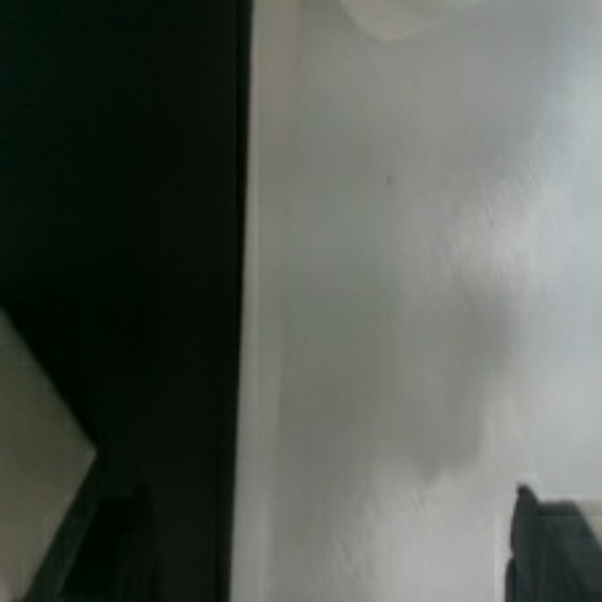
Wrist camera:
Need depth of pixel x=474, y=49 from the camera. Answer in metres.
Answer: 0.092 metres, roughly.
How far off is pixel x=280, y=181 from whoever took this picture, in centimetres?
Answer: Maybe 9.3 centimetres.
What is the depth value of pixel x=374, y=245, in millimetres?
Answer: It's roughly 96 millimetres from the lens.
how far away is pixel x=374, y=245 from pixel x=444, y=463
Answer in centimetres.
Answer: About 3.5 centimetres apart.
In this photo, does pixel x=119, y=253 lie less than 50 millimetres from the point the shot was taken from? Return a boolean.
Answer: False
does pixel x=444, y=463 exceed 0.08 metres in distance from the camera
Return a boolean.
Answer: True
